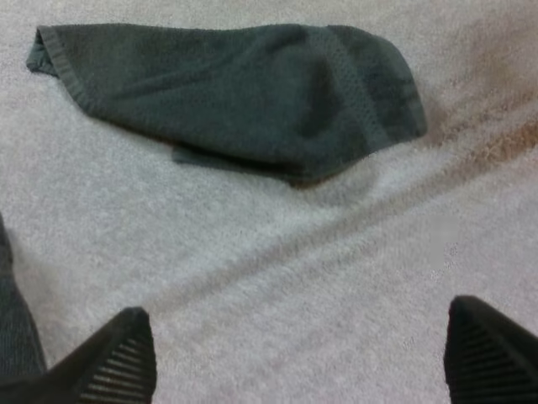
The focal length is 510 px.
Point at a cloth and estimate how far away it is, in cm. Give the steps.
Position in the image: (290, 103)
Edge pixels: (77, 103), (419, 103)
Span in the image = 419 - 77 = 342 px
Physical span ≈ 29.6 cm
Distance = focal length * physical span / span in the image = 510 * 29.6 / 342 = 44.1 cm
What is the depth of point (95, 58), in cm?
43.3
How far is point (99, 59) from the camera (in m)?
0.434
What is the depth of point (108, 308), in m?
0.361
